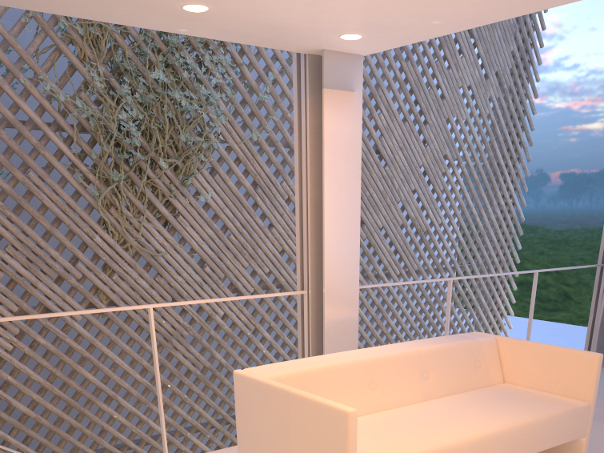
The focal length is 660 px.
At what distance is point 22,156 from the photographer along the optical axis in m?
3.23

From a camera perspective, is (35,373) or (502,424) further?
(35,373)

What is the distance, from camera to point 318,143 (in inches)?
92.3

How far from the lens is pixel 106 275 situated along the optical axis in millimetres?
3453

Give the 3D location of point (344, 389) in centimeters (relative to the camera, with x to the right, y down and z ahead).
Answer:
(12, 42, 182)

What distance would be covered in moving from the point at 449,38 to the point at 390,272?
1.53 meters

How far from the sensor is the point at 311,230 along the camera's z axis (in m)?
2.33

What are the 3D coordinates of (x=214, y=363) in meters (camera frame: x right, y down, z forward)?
(-0.72, 1.05, 5.40)

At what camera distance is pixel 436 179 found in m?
5.18

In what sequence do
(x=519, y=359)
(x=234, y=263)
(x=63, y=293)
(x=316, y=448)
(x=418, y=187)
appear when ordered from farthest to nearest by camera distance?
(x=418, y=187)
(x=234, y=263)
(x=63, y=293)
(x=519, y=359)
(x=316, y=448)

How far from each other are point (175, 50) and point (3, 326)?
1.60 meters

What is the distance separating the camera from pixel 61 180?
340 cm

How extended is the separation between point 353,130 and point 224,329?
1.90 meters

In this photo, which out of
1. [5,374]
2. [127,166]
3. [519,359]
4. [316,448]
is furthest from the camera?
[127,166]

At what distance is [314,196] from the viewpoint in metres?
2.34

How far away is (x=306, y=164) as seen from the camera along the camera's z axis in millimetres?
2339

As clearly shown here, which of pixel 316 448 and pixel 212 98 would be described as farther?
pixel 212 98

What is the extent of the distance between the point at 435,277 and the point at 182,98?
242cm

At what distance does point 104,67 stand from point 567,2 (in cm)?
229

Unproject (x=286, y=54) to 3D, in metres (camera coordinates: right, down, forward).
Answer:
(-0.11, -1.17, 5.80)

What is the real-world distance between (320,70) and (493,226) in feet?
12.6

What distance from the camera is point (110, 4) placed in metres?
1.81
